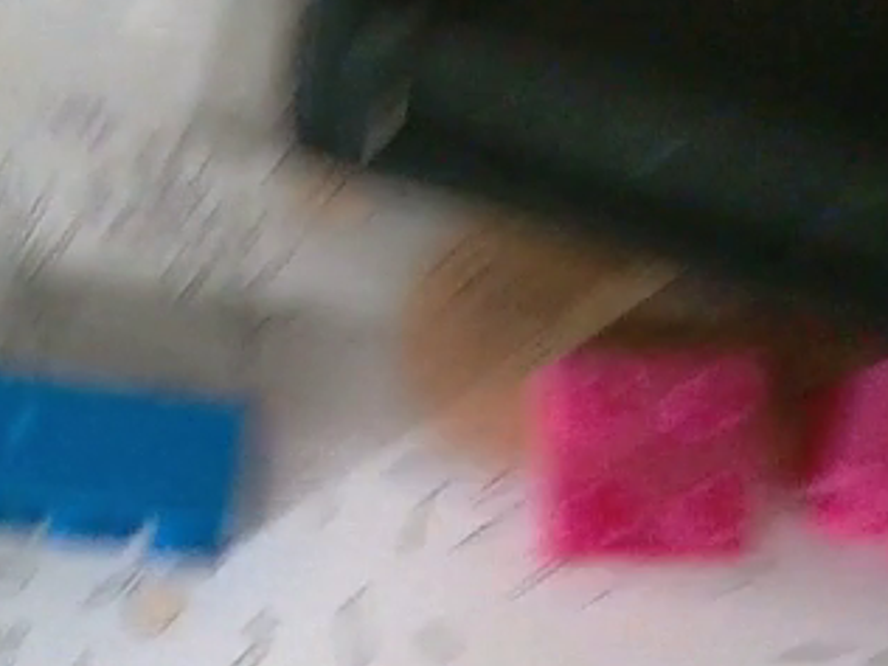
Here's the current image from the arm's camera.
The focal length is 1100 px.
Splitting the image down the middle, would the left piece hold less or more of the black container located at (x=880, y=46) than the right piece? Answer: less
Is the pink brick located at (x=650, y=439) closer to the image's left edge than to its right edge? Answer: no
